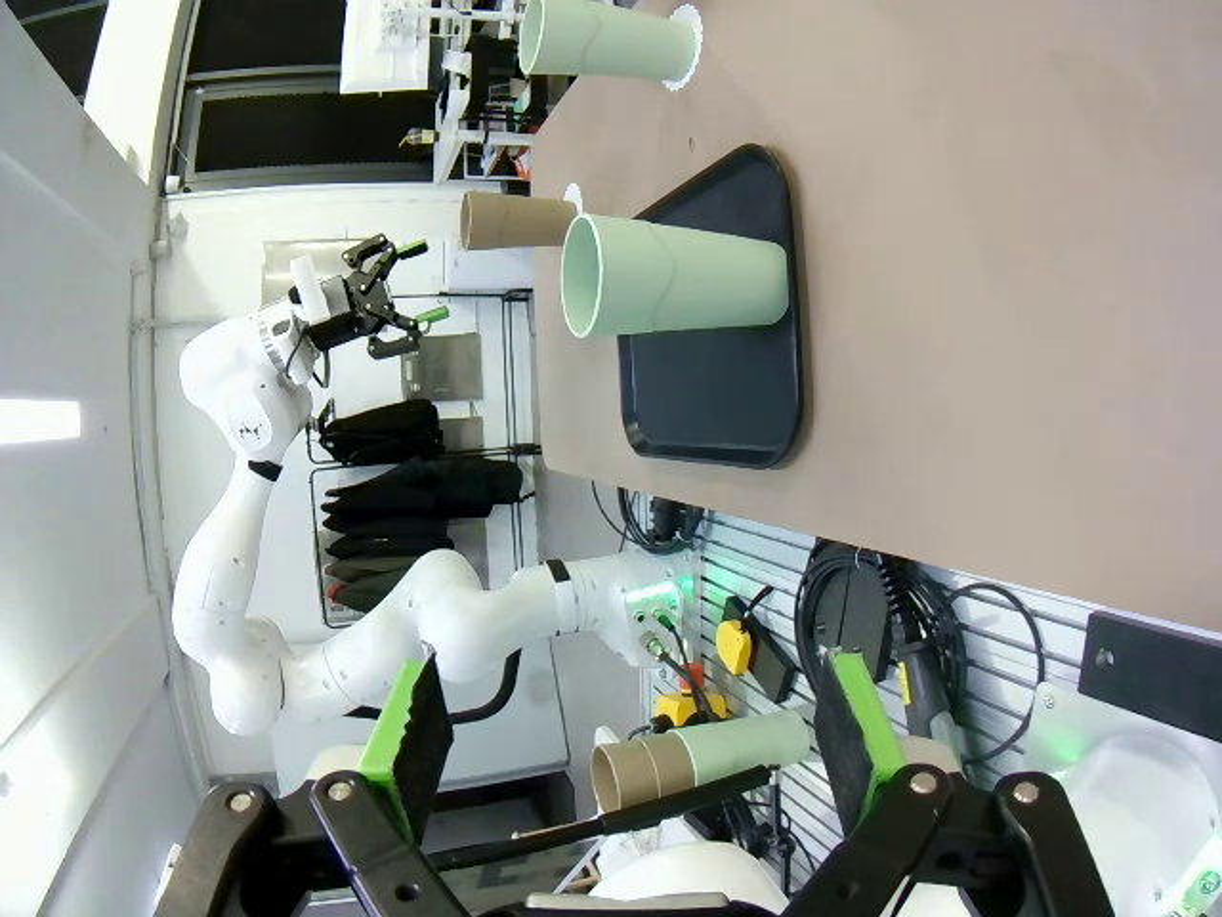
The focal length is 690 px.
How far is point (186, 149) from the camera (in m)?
3.484
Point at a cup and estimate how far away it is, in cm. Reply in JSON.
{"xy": [634, 276], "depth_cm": 43.9}
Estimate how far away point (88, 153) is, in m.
2.299
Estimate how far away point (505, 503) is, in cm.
411.8
